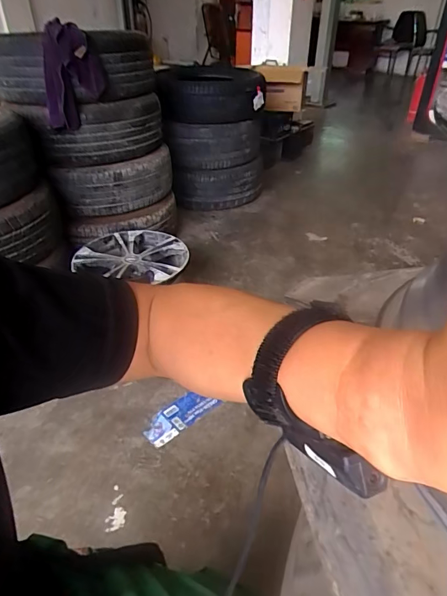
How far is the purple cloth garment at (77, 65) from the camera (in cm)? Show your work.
Endpoints: (56, 17), (68, 129)
Physical span ≈ 41.3 cm
Span in the image = sqrt((68 - 56)^2 + (129 - 17)^2) = 113 px
Focal length ≈ 410 px
Distance = focal length * physical span / span in the image = 410 * 41.3 / 113 = 149.8 cm
